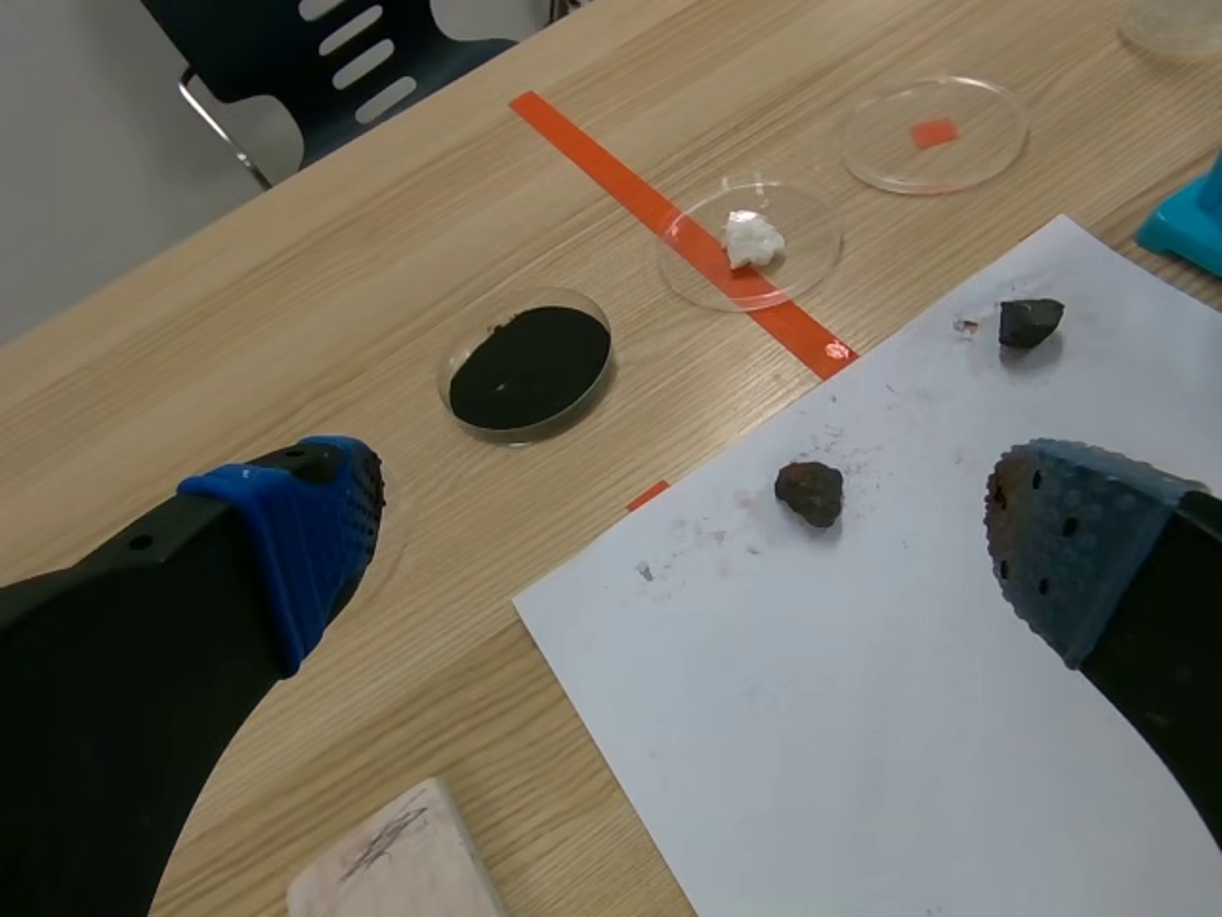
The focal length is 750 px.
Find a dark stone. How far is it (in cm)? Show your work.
Location: (808, 488)
Edges: (776, 494), (841, 494)
Size in pixels = 841 − 776 = 65 px
True size ≈ 2.4 cm
Distance from the camera = focal length × true size / size in pixels = 750 × 2.4 / 65 = 27.7 cm
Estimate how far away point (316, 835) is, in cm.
27.2
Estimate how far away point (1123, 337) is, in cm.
30.1
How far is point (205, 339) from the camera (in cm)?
44.6
